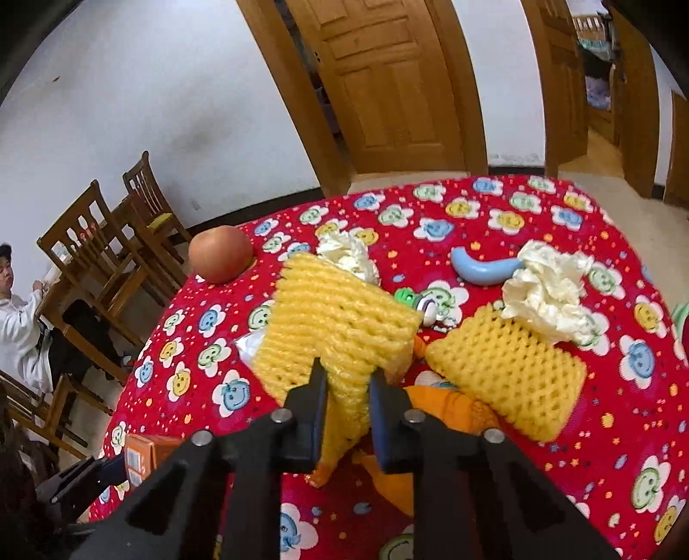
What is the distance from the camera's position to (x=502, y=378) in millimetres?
102

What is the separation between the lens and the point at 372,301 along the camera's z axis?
0.369 feet

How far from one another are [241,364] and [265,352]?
0.083 m

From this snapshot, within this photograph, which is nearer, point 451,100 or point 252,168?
point 451,100

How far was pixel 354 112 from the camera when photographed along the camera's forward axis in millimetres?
1365

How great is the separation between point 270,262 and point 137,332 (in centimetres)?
180.8

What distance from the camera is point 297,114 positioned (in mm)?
1155

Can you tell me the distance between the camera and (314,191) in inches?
60.79

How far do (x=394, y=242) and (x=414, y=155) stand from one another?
1519 millimetres

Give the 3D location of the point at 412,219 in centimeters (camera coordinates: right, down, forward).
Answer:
(6.7, -8.0, 24.9)

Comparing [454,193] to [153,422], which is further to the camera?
[454,193]

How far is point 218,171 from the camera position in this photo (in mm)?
1528

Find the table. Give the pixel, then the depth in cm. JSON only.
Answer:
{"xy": [538, 207], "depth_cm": 20.5}

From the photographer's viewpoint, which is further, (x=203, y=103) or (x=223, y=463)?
(x=203, y=103)

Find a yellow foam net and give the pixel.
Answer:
(336,328)

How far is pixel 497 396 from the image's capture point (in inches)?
3.89

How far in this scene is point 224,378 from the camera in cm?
19.1

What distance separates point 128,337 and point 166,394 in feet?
5.075

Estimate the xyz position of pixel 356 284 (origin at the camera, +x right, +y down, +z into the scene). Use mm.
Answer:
(5, -6, 117)
